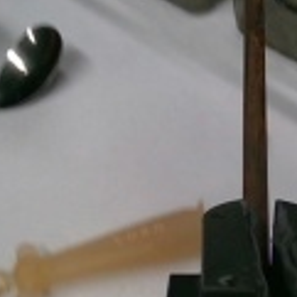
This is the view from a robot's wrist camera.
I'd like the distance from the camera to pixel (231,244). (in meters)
Around 0.081 meters.
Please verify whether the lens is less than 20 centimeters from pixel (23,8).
No.
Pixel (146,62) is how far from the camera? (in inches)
Around 11.4 inches.
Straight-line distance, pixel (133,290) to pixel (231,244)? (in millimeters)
Around 129 millimeters.
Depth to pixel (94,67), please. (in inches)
Around 11.7 inches.
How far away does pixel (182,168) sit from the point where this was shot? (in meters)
Around 0.236 meters.
